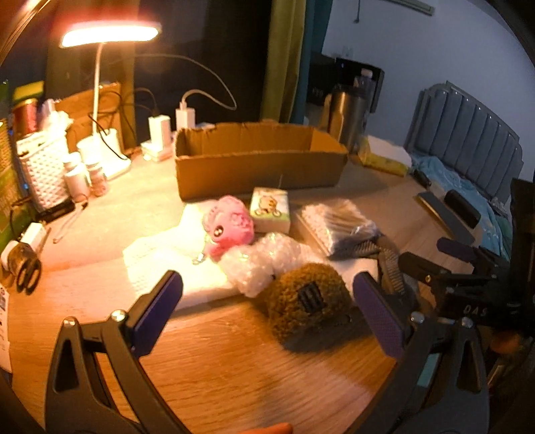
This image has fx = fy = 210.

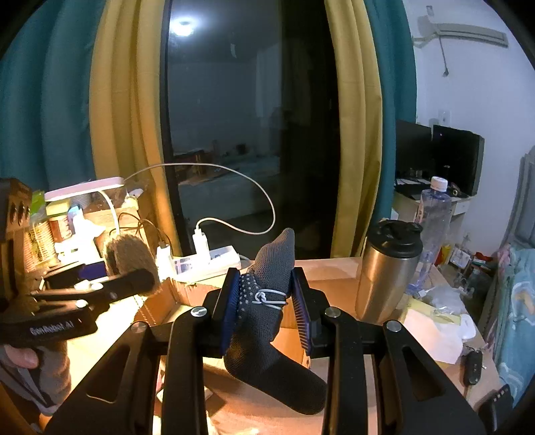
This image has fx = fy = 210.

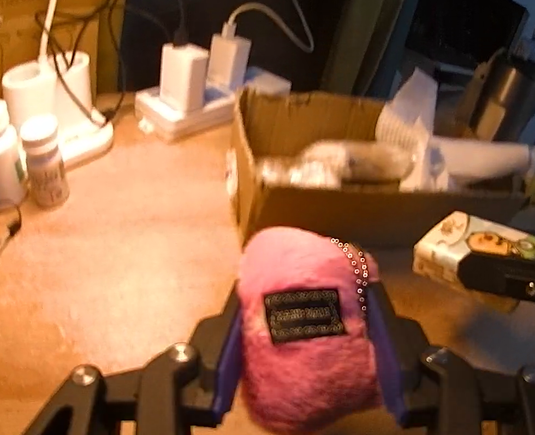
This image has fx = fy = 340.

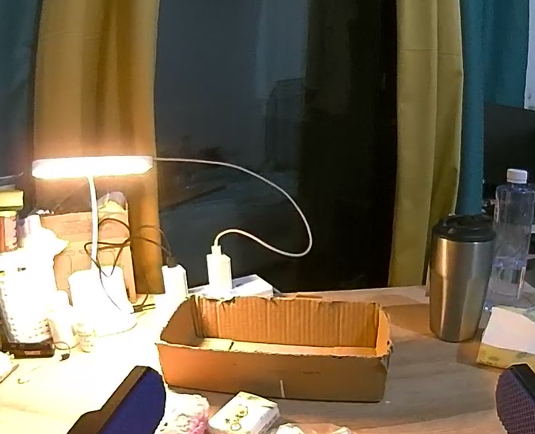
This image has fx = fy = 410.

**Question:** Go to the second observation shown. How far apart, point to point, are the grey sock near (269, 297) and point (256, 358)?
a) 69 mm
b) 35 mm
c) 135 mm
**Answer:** b

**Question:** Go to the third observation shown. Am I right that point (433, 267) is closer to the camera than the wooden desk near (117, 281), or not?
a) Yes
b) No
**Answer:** a

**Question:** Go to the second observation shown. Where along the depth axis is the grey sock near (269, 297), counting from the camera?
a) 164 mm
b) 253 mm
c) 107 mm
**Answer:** c

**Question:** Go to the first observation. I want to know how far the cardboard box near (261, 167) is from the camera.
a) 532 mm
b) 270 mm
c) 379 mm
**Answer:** b

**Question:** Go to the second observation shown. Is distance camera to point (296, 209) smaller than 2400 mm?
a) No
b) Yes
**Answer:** b

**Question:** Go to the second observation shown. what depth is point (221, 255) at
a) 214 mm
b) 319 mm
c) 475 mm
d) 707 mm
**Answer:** c

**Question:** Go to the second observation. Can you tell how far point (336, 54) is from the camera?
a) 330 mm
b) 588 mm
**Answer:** b

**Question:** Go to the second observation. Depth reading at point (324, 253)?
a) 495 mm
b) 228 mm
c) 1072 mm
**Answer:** c

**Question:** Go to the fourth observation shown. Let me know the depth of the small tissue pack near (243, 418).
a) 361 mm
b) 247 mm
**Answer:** a

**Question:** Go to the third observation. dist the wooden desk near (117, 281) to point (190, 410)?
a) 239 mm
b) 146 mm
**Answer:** b

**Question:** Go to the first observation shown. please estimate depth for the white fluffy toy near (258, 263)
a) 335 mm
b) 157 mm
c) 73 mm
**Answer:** b

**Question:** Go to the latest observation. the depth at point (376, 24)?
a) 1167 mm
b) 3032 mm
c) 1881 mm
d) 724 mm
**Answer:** a

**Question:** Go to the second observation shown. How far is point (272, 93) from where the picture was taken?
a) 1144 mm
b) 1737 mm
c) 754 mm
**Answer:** c

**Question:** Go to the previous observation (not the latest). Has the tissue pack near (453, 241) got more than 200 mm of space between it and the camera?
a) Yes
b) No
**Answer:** b

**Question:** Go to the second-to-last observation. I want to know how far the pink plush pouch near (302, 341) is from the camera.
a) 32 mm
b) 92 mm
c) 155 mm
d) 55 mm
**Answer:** b

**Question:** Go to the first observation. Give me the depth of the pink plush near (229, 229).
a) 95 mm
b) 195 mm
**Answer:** b

